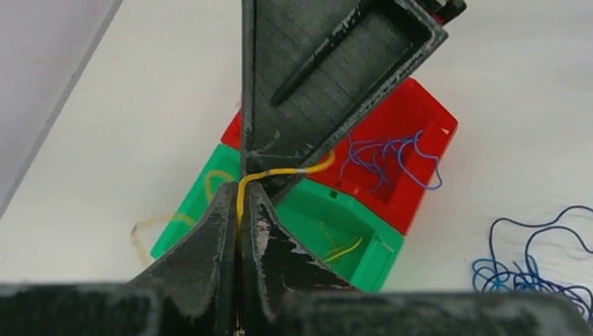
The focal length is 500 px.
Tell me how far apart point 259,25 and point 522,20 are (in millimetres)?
465

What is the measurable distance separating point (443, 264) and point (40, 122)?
21.36 inches

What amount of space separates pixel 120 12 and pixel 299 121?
25.60 inches

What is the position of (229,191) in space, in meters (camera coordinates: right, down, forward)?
(-0.018, 0.006, 0.132)

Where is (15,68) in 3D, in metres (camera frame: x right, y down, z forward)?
(-0.366, -0.129, 0.609)

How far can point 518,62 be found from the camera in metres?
0.52

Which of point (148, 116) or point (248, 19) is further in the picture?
point (148, 116)

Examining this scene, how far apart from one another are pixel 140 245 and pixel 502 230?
35.5 centimetres

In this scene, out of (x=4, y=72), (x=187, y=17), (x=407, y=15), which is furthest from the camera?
(x=187, y=17)

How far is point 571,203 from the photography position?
1.462 feet

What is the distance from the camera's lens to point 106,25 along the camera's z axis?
2.362 feet

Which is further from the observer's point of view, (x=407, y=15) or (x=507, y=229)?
(x=507, y=229)

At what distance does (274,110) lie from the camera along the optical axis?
0.530 feet

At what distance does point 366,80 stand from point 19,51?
0.60 m

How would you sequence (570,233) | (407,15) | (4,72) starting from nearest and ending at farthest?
(407,15), (570,233), (4,72)

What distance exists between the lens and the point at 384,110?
0.49 metres

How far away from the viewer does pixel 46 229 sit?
1.881 feet

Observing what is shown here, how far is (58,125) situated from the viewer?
2.108ft

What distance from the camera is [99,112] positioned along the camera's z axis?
0.63 m

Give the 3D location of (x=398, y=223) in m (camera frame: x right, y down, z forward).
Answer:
(0.084, 0.045, 0.434)

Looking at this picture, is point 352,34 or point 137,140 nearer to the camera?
point 352,34

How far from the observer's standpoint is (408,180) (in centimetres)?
44.2

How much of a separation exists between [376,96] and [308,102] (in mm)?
22
